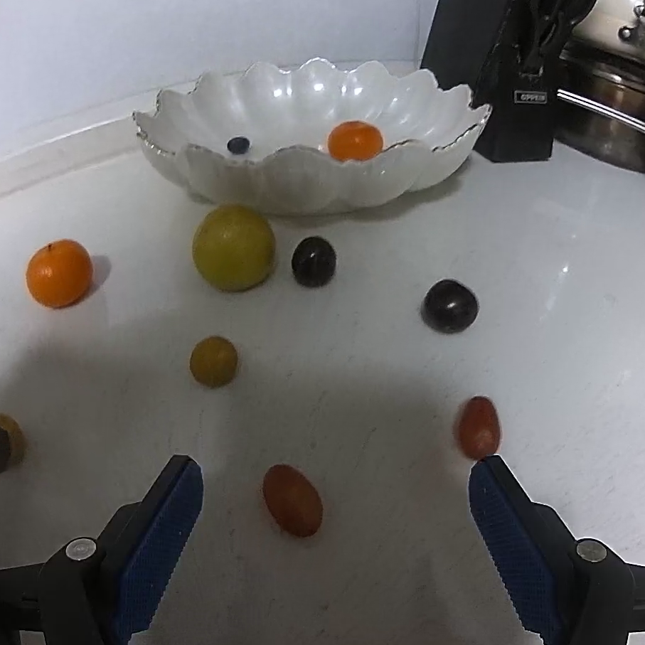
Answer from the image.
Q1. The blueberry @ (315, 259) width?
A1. 2.4 cm

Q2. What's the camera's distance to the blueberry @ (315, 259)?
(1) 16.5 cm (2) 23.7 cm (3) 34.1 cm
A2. 2

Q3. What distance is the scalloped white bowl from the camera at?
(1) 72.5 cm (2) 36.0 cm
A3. 2

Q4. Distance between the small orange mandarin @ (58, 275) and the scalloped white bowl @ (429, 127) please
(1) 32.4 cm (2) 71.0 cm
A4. 1

